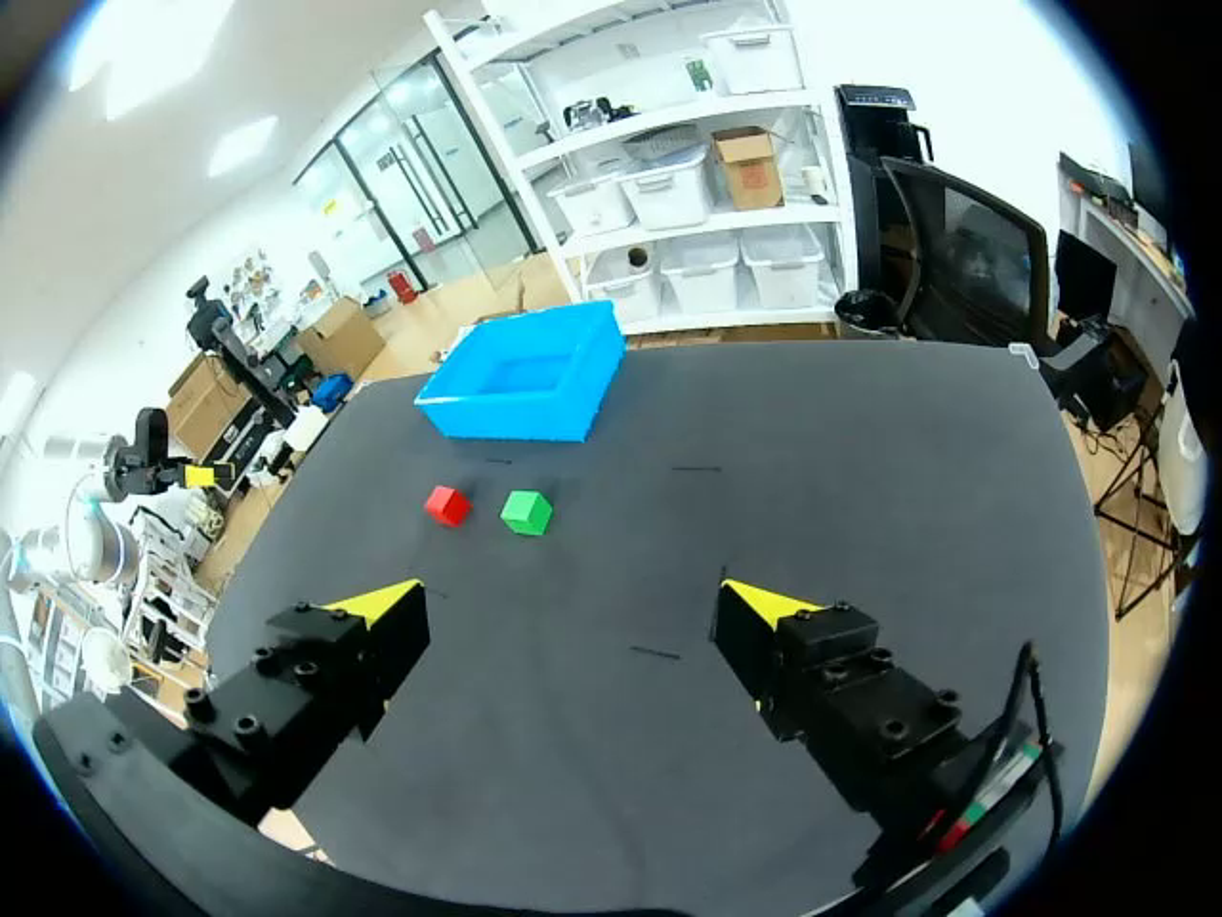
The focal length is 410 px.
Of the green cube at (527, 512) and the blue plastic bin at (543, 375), the blue plastic bin is taller.
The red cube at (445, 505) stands 1.0 inches high.
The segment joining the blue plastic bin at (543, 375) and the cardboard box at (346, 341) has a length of 127.9 inches.
